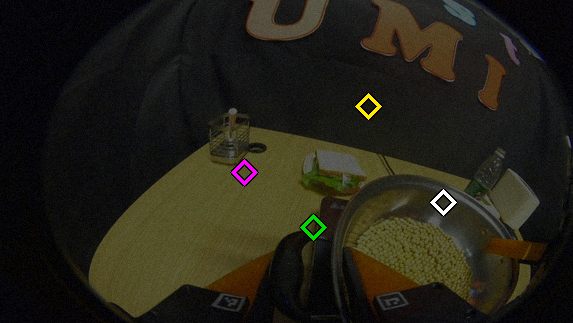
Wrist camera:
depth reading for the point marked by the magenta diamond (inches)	16
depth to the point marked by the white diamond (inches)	8
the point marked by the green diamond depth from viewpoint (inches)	11
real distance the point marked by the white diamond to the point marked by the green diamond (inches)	9
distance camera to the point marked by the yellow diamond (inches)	20
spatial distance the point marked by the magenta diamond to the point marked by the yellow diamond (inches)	17
